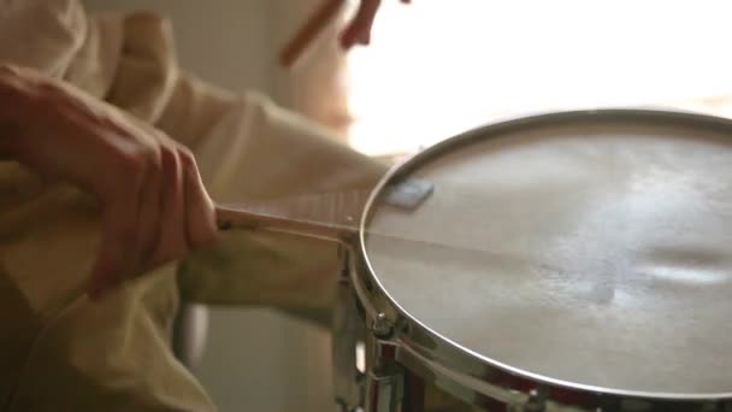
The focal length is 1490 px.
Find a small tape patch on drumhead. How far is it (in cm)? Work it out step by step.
Pixel: (408, 193)
Edges: (384, 199), (434, 187)
Apparent size = sqrt((434 - 384)**2 + (199 - 187)**2) = 51 px
Actual size ~ 3.6 cm
Depth = focal length * actual size / apparent size = 1490 * 3.6 / 51 = 105.2 cm
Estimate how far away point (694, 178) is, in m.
1.055
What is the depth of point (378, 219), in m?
1.030
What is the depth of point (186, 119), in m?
1.196
